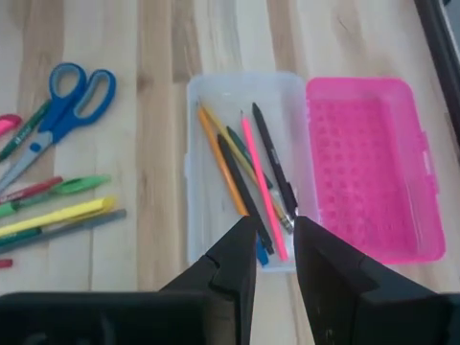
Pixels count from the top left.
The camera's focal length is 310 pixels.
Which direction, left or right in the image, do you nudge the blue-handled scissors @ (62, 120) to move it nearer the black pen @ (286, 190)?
Right.
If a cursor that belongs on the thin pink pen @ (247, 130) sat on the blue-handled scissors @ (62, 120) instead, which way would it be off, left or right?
Left.
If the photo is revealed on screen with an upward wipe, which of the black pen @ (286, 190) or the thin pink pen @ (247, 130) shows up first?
The black pen.
